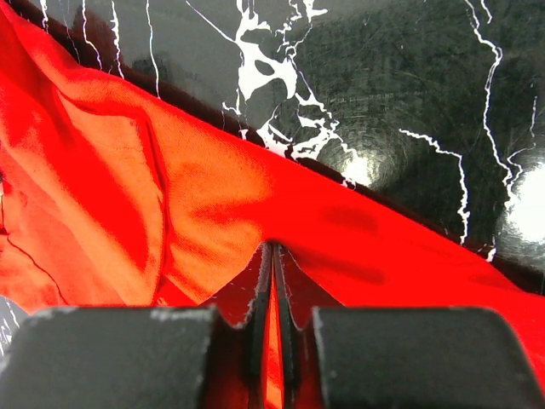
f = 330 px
* **measured depth of the spot at (301, 204) (millimeters):** 134
* **the spot at (488, 288) camera depth (millimeters):** 107
* **depth to the spot at (140, 185) (millimeters):** 171
* **camera proximity the spot at (100, 285) vs the spot at (313, 137):** spot at (313, 137)
* **direct distance the spot at (301, 204)–the spot at (221, 79) (millimeters):** 65
* **sensor-to-spot at (221, 79) distance (millimeters):** 144
* **the spot at (384, 95) range from camera (millimeters):** 112
* **est. distance the spot at (100, 285) to the spot at (384, 95) (millimeters):** 234
